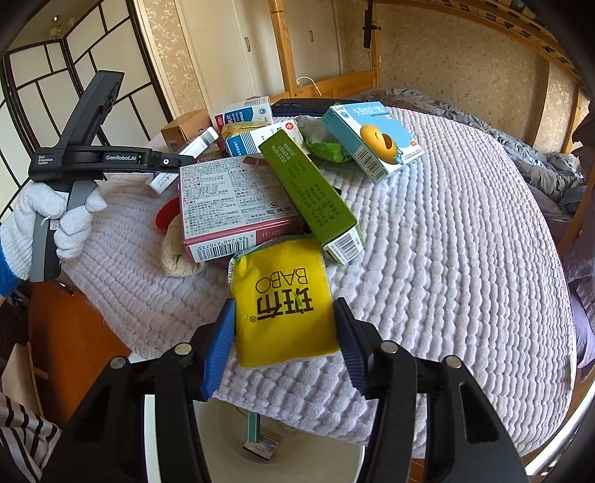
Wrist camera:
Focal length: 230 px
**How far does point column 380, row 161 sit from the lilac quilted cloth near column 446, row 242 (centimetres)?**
approx 8.2 cm

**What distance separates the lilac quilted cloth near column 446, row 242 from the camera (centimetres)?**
It's roughly 14.4 cm from the lens.

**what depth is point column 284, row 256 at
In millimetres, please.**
About 130 mm from the camera.

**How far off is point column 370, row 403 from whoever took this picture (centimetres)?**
9.3 cm, roughly.

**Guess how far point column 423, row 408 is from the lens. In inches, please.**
Approximately 3.3 in.

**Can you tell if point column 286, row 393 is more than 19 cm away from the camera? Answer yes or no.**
No.

